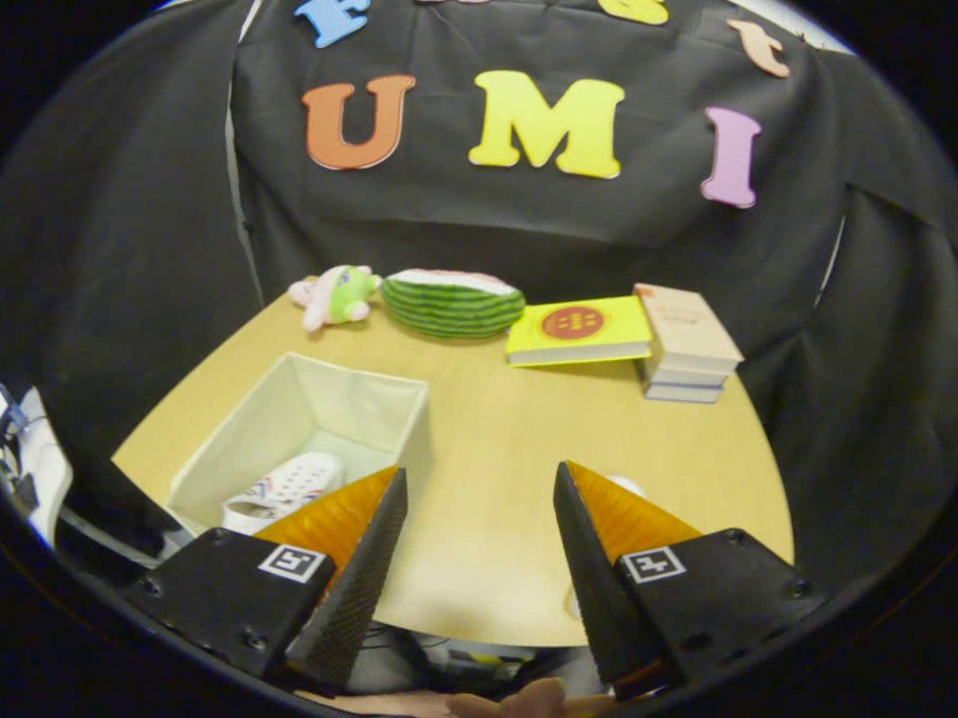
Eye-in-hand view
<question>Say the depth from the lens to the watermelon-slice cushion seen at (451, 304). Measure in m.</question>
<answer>Approximately 0.636 metres.</answer>
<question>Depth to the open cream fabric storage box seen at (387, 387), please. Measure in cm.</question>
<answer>Approximately 36.1 centimetres.</answer>
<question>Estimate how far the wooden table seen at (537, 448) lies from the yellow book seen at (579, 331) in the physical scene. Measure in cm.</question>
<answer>Approximately 26.6 centimetres.</answer>
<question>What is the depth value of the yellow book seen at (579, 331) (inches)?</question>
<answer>Approximately 24.9 inches.</answer>
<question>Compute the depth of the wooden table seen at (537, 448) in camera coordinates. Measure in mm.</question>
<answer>Approximately 486 millimetres.</answer>
